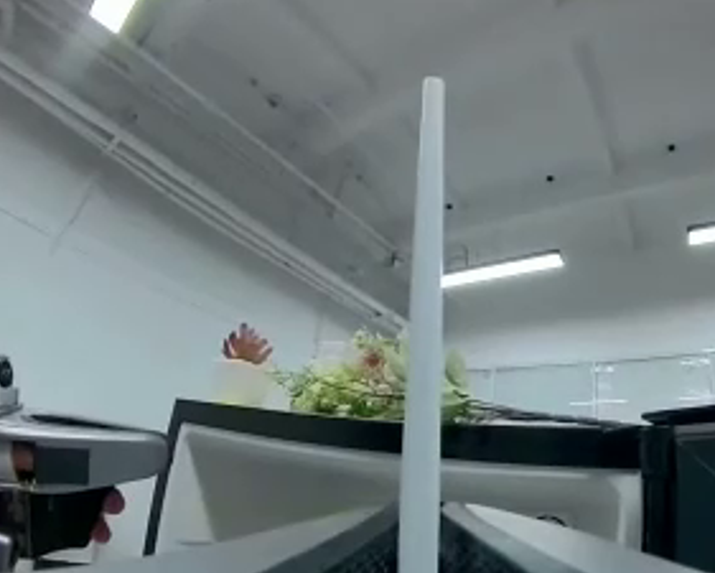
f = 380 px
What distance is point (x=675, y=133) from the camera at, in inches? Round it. ~92 inches
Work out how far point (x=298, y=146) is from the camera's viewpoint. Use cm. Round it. ~355 centimetres
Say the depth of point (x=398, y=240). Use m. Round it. ~4.39 metres
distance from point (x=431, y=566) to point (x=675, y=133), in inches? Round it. ~142 inches
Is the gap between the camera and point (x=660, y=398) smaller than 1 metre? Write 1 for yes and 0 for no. 0
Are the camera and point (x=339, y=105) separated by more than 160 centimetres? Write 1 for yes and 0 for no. 1
